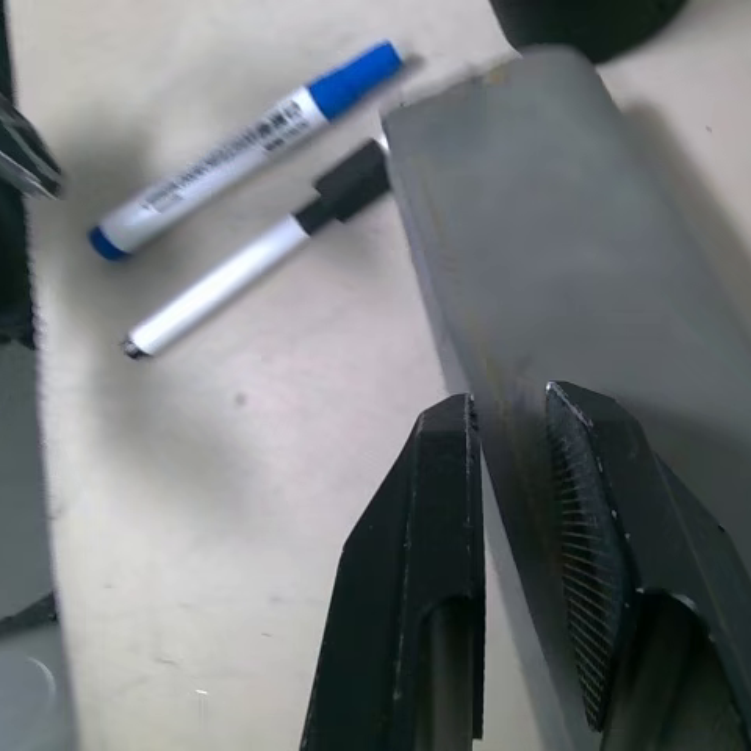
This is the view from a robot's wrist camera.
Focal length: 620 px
How much is the width of the blue-capped marker? Use a full sentence.
For the blue-capped marker, the width is 0.014 metres.

how long is the blue-capped marker
Use a full sentence.
The true length of the blue-capped marker, not its pixel size, is 0.129 metres.

